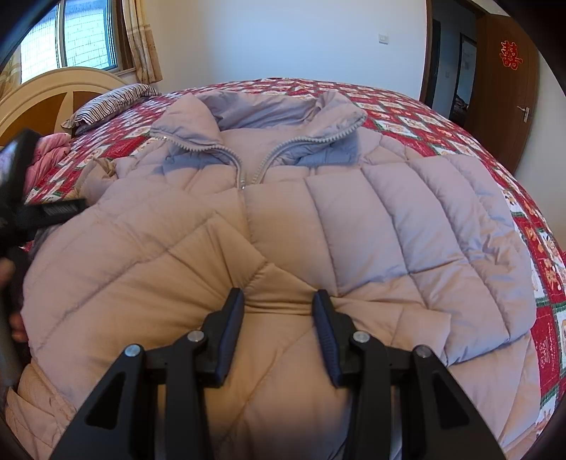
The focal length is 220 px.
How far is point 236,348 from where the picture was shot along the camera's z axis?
8.3 cm

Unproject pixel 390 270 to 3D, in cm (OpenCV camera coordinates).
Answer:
(6.4, 1.6, 10.9)

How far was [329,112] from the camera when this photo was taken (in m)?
0.199

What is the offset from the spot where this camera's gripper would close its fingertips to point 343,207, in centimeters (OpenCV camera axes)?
(4.1, -5.8, 0.2)

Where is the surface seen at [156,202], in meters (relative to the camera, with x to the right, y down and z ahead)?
(-0.079, -0.025, 0.125)

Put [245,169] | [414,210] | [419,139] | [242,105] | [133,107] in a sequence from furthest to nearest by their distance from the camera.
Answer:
[133,107] → [419,139] → [242,105] → [245,169] → [414,210]

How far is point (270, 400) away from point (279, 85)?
3.176ft

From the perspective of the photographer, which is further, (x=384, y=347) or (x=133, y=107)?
(x=133, y=107)

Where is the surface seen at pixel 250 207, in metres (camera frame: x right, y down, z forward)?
(-0.017, -0.023, 0.142)

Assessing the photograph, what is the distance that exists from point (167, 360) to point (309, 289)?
0.074 metres

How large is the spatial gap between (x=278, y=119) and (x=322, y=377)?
11.80 inches

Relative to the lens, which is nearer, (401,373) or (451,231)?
(401,373)

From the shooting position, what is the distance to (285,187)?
15.5 cm

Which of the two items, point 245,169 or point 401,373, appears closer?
point 401,373

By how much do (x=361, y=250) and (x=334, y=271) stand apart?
2.0 centimetres

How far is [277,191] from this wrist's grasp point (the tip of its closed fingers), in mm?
76

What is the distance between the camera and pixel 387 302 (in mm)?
100

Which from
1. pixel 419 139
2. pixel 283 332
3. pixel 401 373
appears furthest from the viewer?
pixel 419 139

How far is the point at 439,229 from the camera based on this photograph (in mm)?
109

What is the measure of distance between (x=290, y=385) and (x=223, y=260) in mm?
70

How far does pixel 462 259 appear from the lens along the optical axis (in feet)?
0.314

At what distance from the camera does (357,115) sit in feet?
0.588

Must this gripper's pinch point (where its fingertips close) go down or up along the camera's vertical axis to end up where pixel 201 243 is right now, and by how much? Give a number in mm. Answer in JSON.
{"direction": "up", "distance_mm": 35}

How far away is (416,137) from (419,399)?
43.8 cm

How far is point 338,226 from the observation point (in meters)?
0.124

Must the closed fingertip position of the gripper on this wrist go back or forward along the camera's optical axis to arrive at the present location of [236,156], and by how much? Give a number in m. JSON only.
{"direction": "forward", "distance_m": 0.069}

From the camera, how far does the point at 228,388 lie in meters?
0.064
